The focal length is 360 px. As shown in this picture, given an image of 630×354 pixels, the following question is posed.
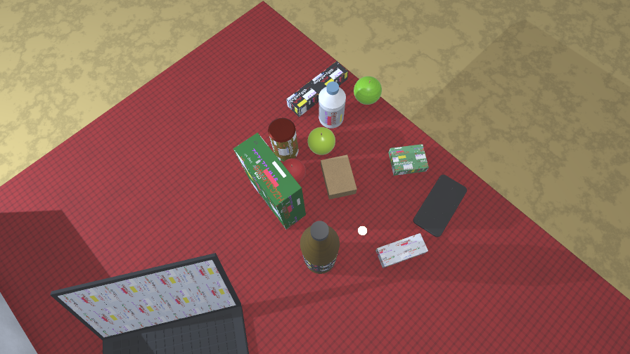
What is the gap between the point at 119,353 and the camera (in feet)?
2.545

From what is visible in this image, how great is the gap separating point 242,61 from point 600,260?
1659 millimetres

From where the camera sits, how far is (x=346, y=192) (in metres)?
0.880

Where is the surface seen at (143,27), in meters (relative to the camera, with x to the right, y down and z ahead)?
(-0.969, -0.846, 2.019)

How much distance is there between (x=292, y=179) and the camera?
70.7 centimetres

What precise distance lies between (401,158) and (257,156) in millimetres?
387

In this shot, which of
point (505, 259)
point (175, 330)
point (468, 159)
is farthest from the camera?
point (468, 159)

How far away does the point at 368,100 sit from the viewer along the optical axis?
960 millimetres

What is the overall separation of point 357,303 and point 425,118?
3.975 ft

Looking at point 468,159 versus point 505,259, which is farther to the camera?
point 468,159

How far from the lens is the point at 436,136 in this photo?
1.742m

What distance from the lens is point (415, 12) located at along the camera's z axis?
2.027m

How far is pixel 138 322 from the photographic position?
770mm

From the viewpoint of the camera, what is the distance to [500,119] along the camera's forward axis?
5.810ft

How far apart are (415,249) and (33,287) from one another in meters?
0.902

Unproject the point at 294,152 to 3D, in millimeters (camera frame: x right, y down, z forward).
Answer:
(-53, -62, 916)
